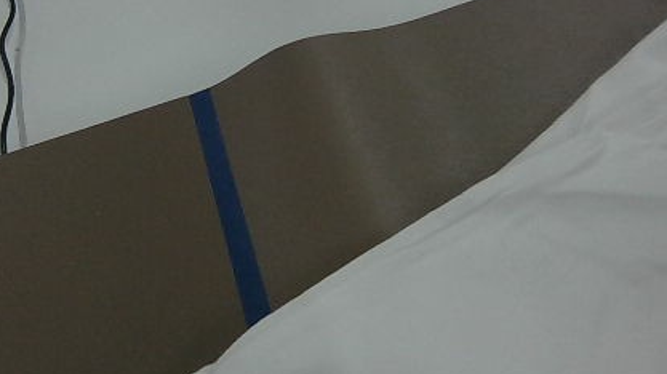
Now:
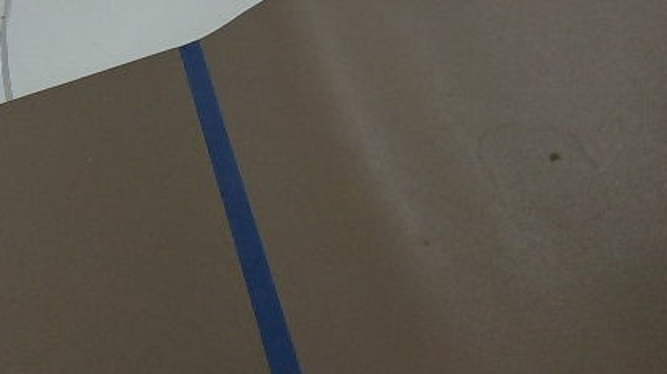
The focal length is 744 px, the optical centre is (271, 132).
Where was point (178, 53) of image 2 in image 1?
[188, 102]
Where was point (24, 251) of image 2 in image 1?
[31, 310]
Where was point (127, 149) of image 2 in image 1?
[135, 203]
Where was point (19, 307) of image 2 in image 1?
[25, 369]
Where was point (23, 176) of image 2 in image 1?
[30, 230]
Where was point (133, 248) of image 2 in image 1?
[140, 309]
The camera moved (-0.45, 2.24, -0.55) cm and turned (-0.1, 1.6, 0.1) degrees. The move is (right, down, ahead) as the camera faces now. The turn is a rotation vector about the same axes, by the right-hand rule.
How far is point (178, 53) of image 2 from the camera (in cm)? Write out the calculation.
In image 1: (188, 102)
Lens distortion: small
Without the rotation = (188, 102) rotated by (0.1, -1.6, -0.1) degrees = (167, 101)
Parallax in y = 101 − 53 = 48 px
Pixels from centre = 101 − 132 = -31 px
Depth = (focal length × move down − pixels from centre × move ahead) / parallax = (744 × 2.24 − (-31) × (-0.55)) / 48 = (1666.56 − 17.05) / 48 = 1649.51 / 48 = 34.4 cm
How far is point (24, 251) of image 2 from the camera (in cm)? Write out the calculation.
In image 1: (31, 310)
Lens distortion: small
Without the rotation = (31, 310) rotated by (0.1, -1.6, -0.1) degrees = (8, 311)
Parallax in y = 311 − 251 = 60 px
Pixels from centre = 311 − 132 = 179 px
Depth = (focal length × move down − pixels from centre × move ahead) / parallax = (744 × 2.24 − 179 × (-0.55)) / 60 = (1666.56 − (-98.45)) / 60 = 1765.01 / 60 = 29.4 cm
